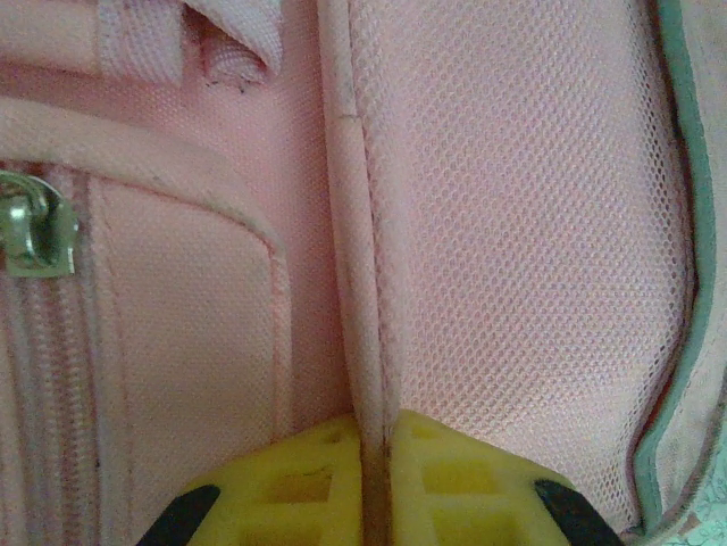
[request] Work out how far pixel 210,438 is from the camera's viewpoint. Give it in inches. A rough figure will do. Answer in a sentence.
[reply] The distance between the lens and pixel 210,438 is 3 in.
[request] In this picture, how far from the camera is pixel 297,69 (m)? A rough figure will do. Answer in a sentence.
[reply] Pixel 297,69 sits 0.09 m from the camera.
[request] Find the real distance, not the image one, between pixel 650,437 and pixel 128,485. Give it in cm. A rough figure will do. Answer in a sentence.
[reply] As the crow flies, pixel 650,437 to pixel 128,485 is 13 cm.
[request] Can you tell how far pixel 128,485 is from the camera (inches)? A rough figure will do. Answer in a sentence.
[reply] From the lens, pixel 128,485 is about 3 in away.
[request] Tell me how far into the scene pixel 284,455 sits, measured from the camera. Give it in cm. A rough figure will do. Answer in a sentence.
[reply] From where the picture was taken, pixel 284,455 is about 7 cm away.
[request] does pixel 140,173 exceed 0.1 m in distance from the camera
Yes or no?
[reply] No
